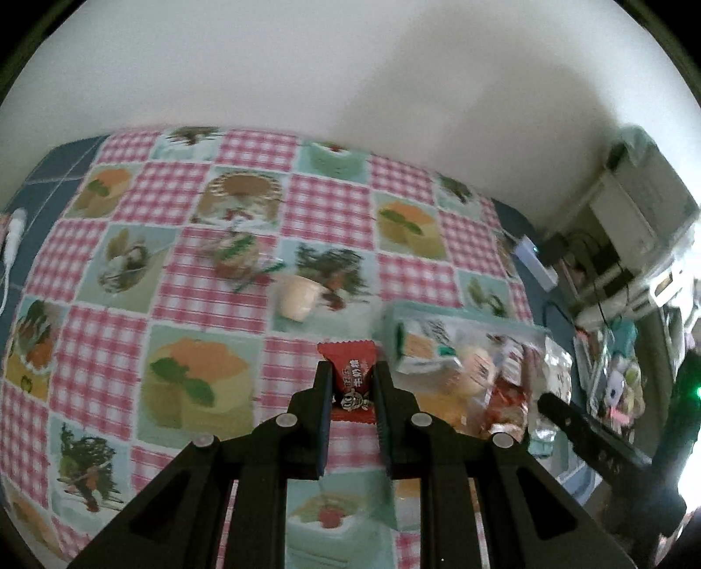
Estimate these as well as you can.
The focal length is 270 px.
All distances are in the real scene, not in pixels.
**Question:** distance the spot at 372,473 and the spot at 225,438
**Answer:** Just about 13.7 centimeters.

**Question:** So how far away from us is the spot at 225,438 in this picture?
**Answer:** Roughly 19.2 centimeters.

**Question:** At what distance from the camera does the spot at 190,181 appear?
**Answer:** The spot at 190,181 sits about 30.5 centimeters away.

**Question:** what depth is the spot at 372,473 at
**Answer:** It's about 21.4 centimeters away.

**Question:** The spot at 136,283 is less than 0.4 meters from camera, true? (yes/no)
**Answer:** yes

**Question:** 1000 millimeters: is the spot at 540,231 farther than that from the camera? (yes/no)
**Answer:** no

